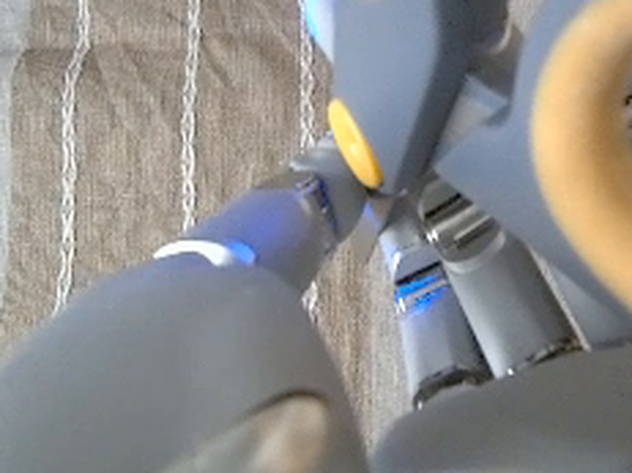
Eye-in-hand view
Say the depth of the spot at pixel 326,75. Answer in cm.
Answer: 58.8
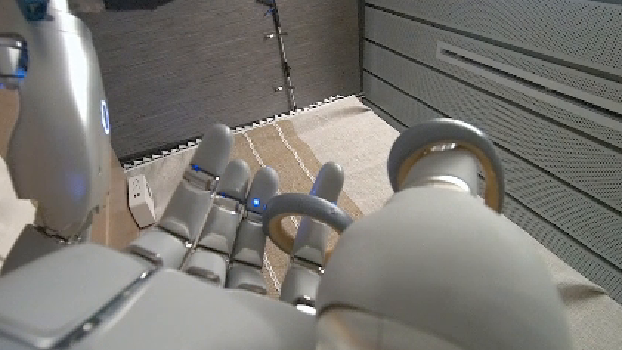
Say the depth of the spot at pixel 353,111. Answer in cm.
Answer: 122.8
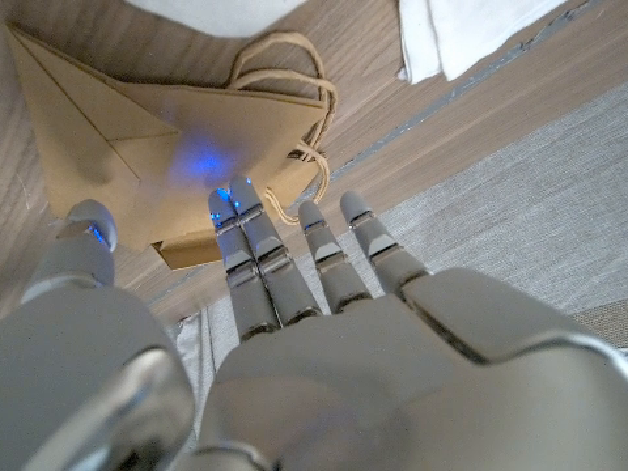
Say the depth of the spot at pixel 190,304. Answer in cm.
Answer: 63.6
